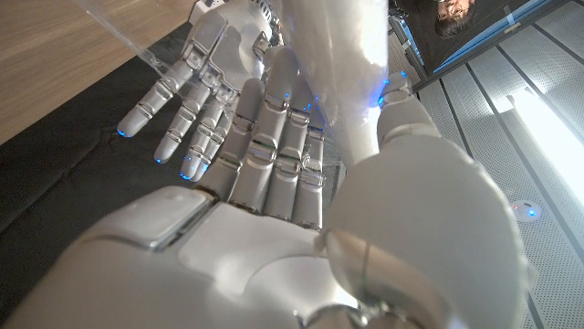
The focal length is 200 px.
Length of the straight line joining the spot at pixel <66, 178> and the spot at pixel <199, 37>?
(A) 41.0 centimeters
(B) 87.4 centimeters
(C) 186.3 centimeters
(A)
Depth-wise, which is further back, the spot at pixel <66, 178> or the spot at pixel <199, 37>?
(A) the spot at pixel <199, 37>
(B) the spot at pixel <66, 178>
(B)
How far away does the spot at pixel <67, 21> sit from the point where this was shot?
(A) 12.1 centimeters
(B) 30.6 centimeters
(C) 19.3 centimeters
(B)
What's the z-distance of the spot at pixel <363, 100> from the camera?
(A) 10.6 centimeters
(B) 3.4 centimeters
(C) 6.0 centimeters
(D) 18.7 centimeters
(A)
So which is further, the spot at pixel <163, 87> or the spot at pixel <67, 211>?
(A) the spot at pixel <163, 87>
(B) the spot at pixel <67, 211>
(B)
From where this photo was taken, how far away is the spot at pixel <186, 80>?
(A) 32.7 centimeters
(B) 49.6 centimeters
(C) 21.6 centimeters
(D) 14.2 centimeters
(C)
